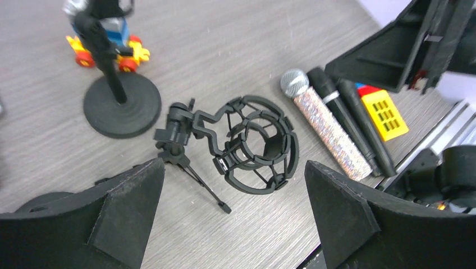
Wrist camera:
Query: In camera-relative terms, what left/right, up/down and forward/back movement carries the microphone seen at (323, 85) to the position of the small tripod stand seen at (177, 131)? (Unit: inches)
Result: left 8 inches, down 4 inches and back 10 inches
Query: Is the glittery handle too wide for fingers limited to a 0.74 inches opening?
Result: yes
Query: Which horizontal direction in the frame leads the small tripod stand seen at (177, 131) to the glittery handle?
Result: right
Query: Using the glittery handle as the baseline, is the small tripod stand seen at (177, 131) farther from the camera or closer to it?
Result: closer
